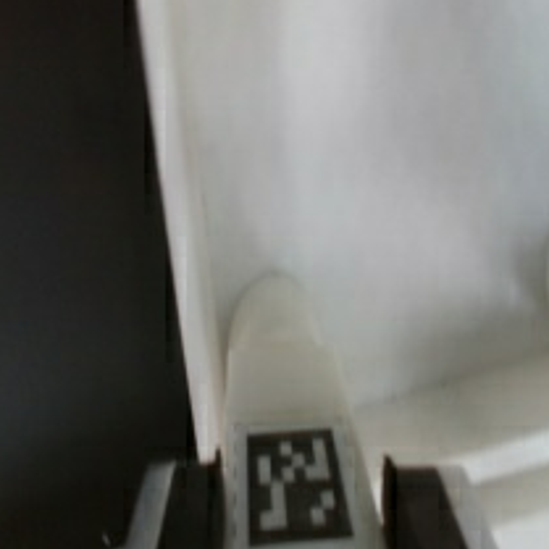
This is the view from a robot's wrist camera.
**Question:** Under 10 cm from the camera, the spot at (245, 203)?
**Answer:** nope

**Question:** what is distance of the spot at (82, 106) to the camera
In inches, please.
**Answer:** 5 in

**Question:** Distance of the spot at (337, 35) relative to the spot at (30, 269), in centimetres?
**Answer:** 11 cm

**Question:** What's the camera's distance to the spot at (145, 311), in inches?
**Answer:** 6 in

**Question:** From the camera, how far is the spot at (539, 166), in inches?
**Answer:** 6 in

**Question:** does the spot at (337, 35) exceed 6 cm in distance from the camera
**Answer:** yep

